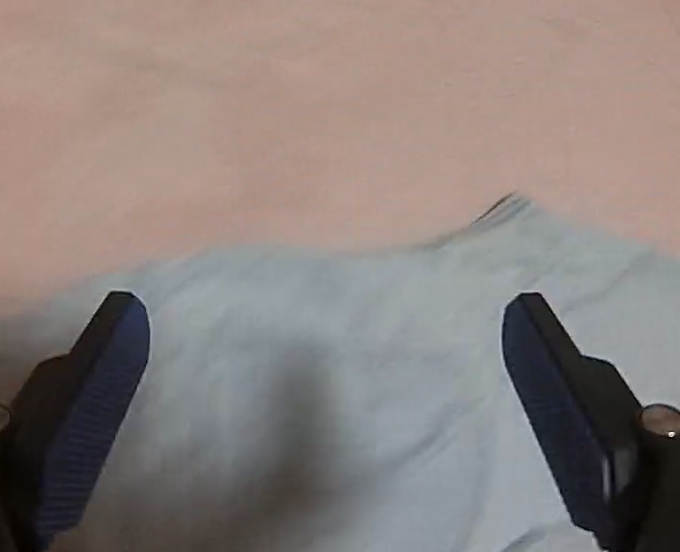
Need depth of pixel (513, 468) from the camera. In millimeters, please. Roughly is fine. About 251 mm.
Does the camera see pixel (249, 53) from a shorter distance than pixel (129, 202)? No.
Depth of pixel (126, 345) from the viewer (millimeters)? Roughly is fine. About 103 mm.
Does pixel (242, 279) lie farther from the camera than pixel (421, 263)? No.
Please tell me the depth of pixel (89, 127) as seen from the camera. In millimeters, please. Roughly is fine. About 231 mm.
